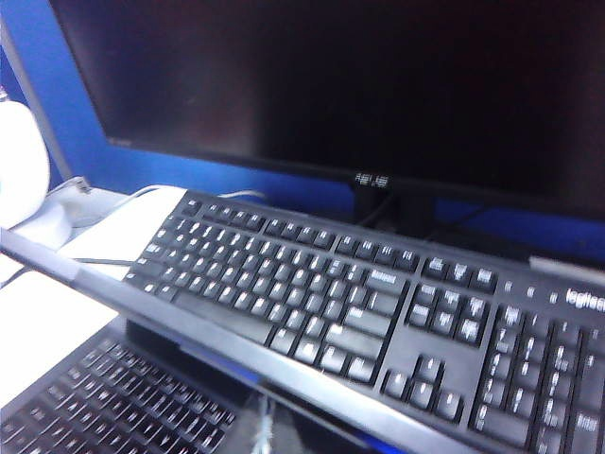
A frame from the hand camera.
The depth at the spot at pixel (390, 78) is 28 cm.
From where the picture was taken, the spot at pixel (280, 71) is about 32 cm away.
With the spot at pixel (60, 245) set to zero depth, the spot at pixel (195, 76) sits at -27 cm.
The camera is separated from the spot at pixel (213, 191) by 66 cm.
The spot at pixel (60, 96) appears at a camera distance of 72 cm.
